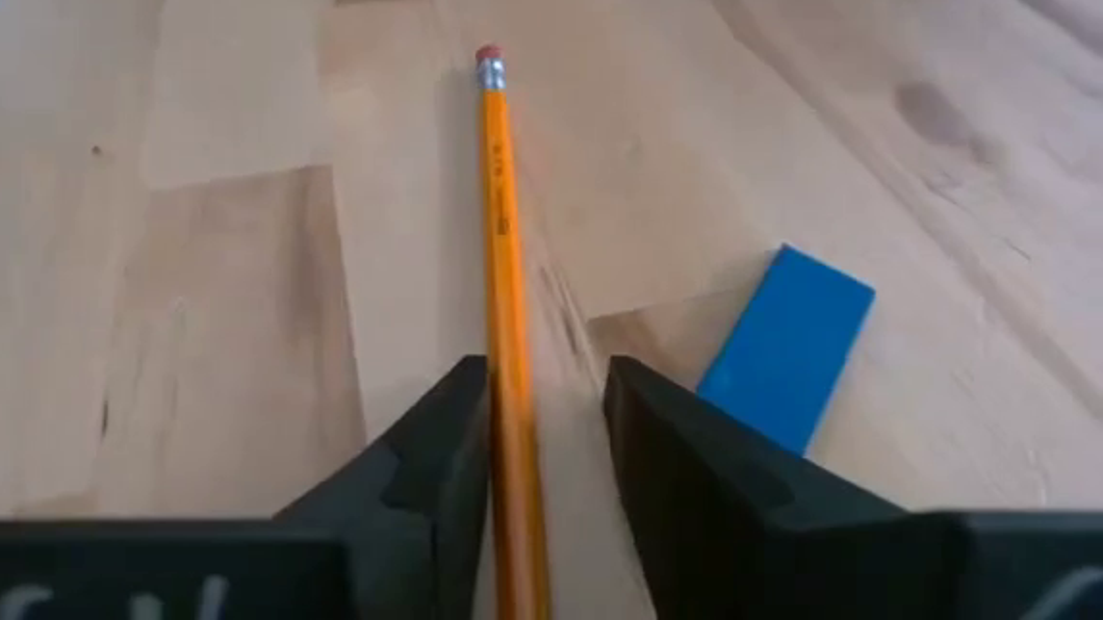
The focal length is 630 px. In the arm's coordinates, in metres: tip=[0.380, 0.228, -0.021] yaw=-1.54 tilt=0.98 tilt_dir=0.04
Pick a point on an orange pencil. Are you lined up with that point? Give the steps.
Orange pencil: pixel (503, 293)
Spot straight below the gripper: (558, 379)
Gap right in the image ≈ -0.010 m
Gap up in the image ≈ 0.009 m
Image right, in the arm's axes = (cos(yaw), sin(yaw)) = (cos(-1.54), sin(-1.54)) = (0.031, -1.000)
Image up, in the arm's axes = (-sin(yaw), cos(yaw)) = (1.000, 0.031)
Move = gap right · image right + gap up · image up = -0.010 · (0.031, -1.000) + 0.009 · (1.000, 0.031) = (0.009, 0.010) m
Target = tip + move = (0.380, 0.228) + (0.009, 0.010) = (0.389, 0.238) m
Length of the move = √(0.009² + 0.010²) = 0.013 m
Lined up (within 0.02 m)? 0.013 < 0.02, so yes
